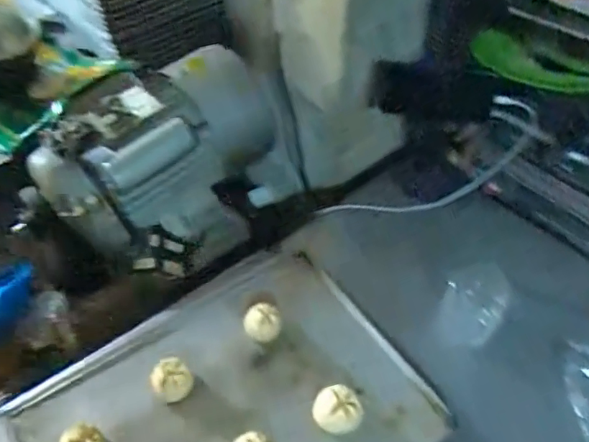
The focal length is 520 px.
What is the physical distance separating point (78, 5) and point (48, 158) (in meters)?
0.48

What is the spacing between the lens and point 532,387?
704 mm

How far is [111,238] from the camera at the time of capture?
2.566 ft

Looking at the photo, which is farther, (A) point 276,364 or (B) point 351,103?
(B) point 351,103

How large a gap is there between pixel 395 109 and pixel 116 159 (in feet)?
1.57

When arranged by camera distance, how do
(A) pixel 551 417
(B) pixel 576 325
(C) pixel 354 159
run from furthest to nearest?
(C) pixel 354 159
(B) pixel 576 325
(A) pixel 551 417

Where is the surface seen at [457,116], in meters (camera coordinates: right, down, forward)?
(0.286, -0.183, 0.916)

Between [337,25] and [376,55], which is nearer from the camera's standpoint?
[376,55]

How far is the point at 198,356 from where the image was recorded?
2.241 ft

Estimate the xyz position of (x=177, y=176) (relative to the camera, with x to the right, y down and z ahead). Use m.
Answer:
(-0.183, -0.069, 0.817)

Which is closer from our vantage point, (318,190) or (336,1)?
(336,1)

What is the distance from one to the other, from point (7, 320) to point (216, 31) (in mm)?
637

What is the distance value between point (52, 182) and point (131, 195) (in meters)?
0.12

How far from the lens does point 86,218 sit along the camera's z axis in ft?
2.52

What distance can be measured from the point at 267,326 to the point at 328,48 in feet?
2.19

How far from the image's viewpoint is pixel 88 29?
3.685 feet

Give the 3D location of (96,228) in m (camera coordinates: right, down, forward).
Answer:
(-0.294, 0.011, 0.775)

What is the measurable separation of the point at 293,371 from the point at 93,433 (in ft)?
0.81

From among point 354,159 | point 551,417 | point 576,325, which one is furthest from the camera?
point 354,159

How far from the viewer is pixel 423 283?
0.95 metres

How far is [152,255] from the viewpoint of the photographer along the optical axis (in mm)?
795

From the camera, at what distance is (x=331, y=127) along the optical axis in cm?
96.0

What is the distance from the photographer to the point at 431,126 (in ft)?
3.14
